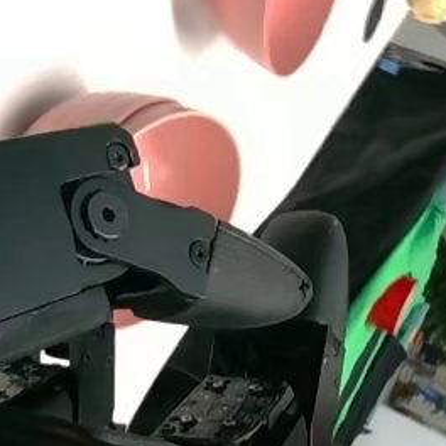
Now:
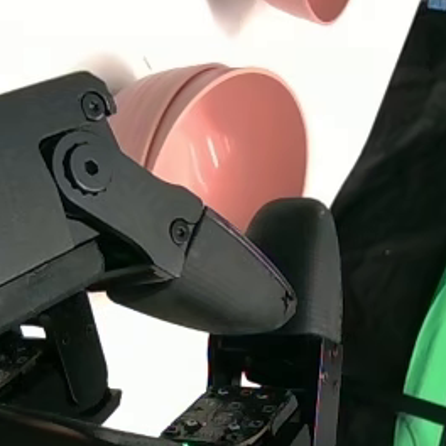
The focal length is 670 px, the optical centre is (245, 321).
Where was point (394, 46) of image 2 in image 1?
[340, 100]
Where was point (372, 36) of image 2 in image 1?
[322, 87]
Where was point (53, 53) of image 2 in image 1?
[8, 46]
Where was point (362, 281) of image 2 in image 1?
hidden
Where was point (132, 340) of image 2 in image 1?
hidden
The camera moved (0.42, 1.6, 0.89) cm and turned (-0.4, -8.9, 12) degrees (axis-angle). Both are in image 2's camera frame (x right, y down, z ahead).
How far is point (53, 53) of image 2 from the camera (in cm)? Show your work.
In image 1: (8, 46)
Lens distortion: small
Without the rotation = (8, 46) rotated by (0.4, 8.9, -12) degrees = (69, 96)
Shift in y = 96 - 53 = 43 px
Pixels from centre = 96 - 321 = -225 px
Depth = (focal length * move down - pixels from centre * move ahead) / shift = (670 * 1.6 - (-225) * 0.89) / 43 = (1072 - (-200.25)) / 43 = 1272.25 / 43 = 29.6 cm
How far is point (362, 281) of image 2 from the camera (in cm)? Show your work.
In image 1: hidden, so can't triangulate
Estimated depth: about 97.3 cm
